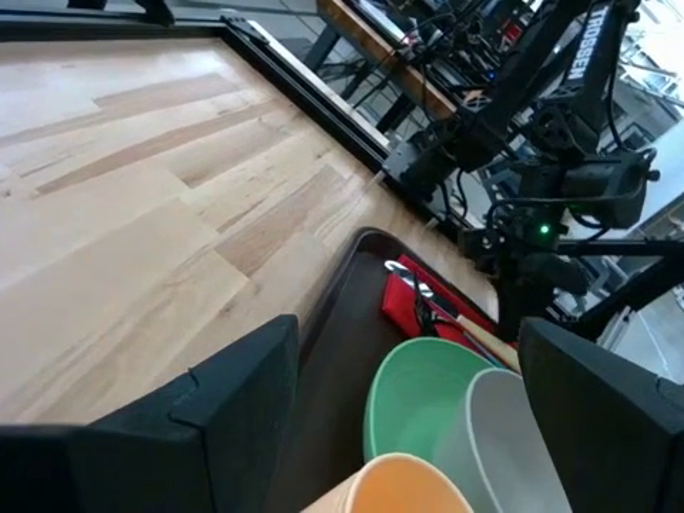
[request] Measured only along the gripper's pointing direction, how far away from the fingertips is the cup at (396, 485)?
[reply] 0.075 meters.
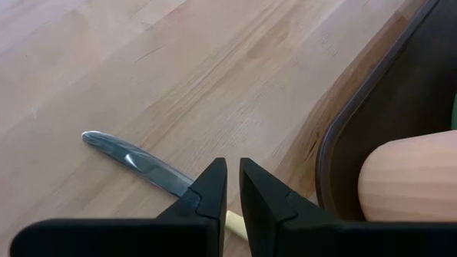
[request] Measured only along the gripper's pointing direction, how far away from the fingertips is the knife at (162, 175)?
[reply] 0.050 meters.
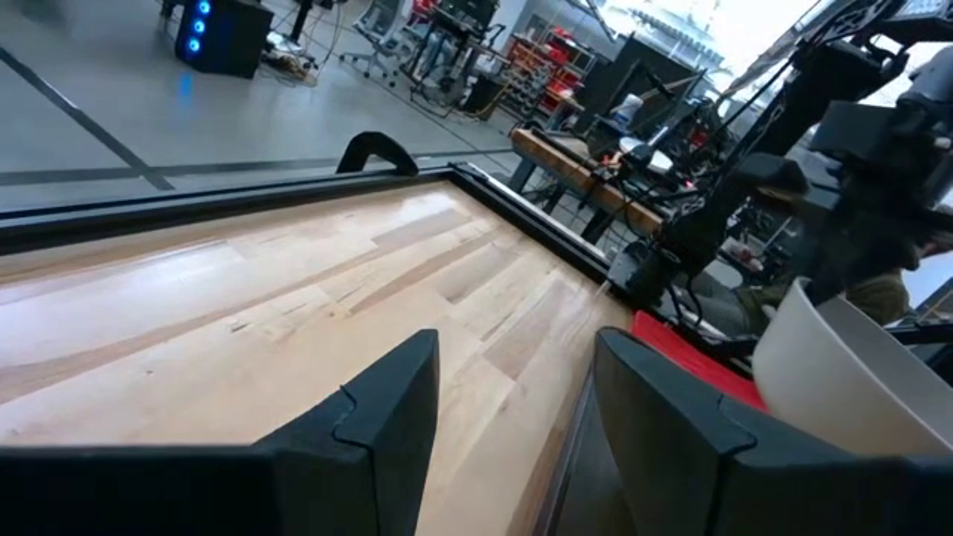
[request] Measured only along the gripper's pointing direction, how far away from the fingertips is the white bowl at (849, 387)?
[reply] 0.116 meters.
